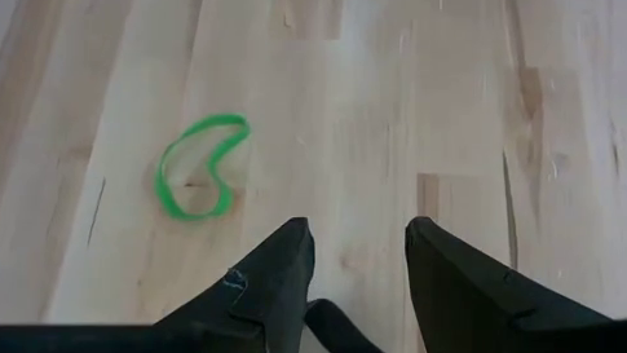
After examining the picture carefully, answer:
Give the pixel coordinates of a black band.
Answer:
[334, 338]

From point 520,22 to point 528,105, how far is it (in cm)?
5.3

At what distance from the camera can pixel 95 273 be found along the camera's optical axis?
212 millimetres

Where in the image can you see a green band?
[201,167]

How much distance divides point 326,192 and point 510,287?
0.487 ft

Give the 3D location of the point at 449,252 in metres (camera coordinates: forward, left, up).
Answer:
(0.082, -0.027, -0.015)

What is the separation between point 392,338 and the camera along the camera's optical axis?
19.0 cm

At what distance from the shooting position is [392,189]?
21.2cm

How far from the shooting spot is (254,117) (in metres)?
0.23

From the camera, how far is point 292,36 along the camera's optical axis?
0.807 feet

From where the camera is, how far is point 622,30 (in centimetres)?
22.7

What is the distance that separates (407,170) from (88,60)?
0.654 ft

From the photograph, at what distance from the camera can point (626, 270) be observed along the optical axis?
0.19 meters

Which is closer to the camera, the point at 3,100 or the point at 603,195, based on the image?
the point at 603,195

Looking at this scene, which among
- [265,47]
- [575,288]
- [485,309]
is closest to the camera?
[485,309]

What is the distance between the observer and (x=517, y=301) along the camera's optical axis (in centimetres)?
6.4

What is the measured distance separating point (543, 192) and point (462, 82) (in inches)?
2.81

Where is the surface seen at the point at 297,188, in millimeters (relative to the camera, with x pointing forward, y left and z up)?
(217, 8, -6)

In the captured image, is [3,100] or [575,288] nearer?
[575,288]
